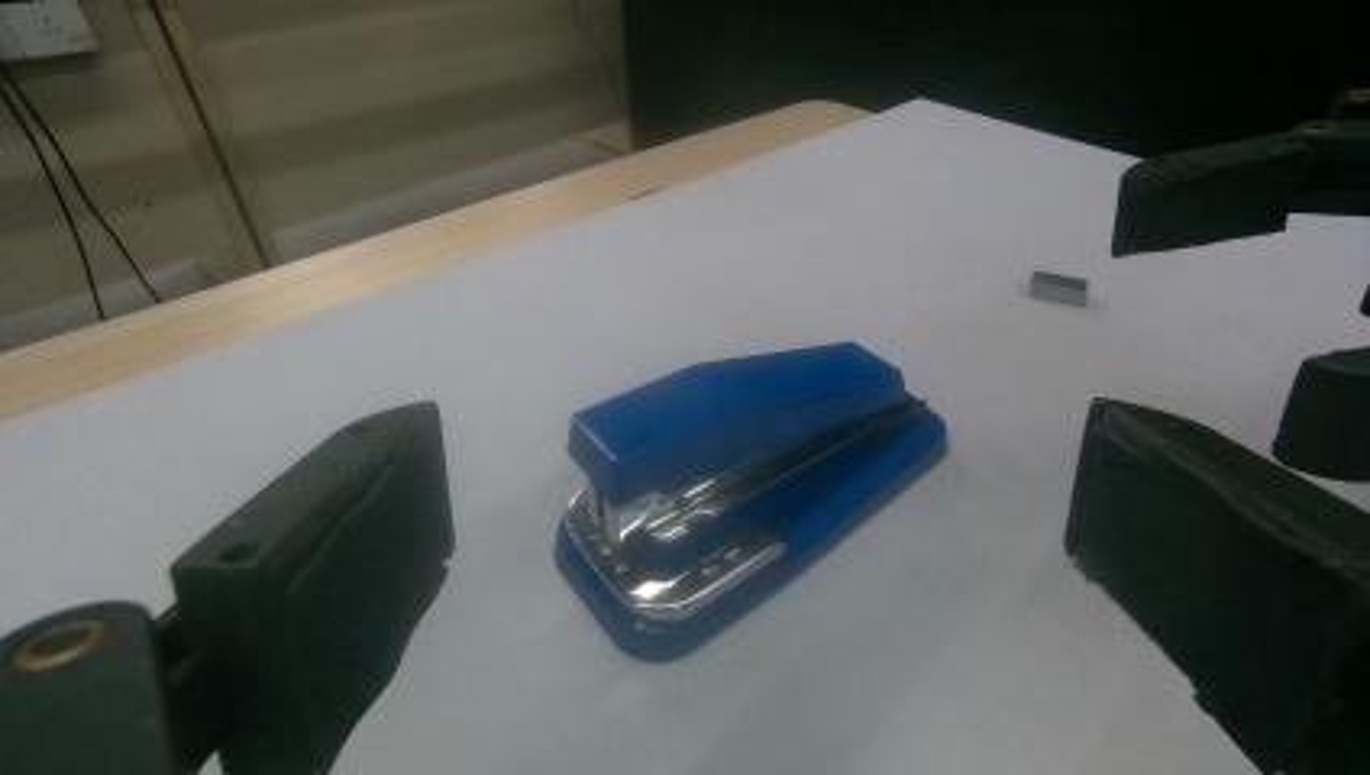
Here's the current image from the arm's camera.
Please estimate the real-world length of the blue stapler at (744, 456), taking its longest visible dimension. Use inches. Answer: 5in
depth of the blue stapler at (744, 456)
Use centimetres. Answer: 19cm
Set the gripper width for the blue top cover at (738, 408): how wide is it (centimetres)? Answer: 3cm
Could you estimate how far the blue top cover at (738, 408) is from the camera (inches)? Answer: 7in
